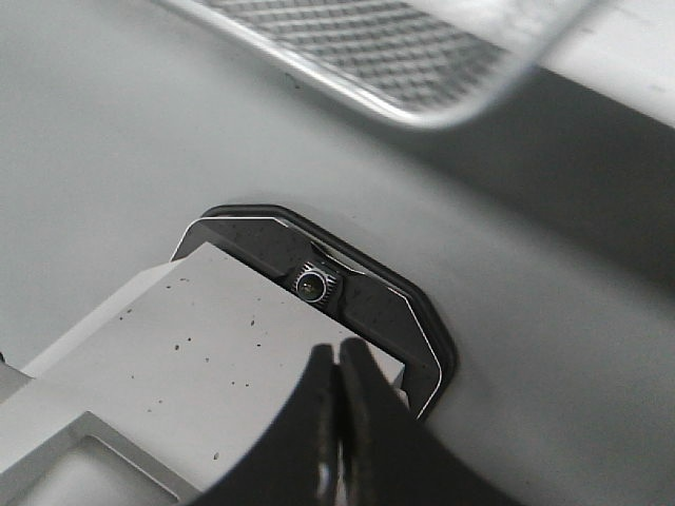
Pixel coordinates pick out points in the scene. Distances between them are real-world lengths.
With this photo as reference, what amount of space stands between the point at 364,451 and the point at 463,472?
0.54 inches

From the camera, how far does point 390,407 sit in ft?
0.275

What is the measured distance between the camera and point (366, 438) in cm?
7.5

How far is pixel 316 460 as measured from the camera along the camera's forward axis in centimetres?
7.0

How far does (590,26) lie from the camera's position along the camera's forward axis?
20.5cm

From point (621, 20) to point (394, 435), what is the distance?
197 millimetres

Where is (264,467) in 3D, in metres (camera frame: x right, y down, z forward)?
(-0.009, 0.030, 0.069)

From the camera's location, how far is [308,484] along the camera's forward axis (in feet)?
0.210

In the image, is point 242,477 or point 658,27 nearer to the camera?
point 242,477

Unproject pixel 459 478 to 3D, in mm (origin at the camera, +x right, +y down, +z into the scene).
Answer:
(15, 29, 64)

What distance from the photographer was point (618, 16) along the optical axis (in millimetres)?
201

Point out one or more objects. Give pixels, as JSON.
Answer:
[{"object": "small lens", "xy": [313, 285]}]

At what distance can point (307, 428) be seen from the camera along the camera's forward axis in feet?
0.257

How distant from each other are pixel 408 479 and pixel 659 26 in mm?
208

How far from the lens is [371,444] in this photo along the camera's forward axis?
0.073 metres

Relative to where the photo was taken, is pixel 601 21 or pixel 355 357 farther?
pixel 601 21

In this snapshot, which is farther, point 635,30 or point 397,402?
point 635,30

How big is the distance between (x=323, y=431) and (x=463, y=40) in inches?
7.71
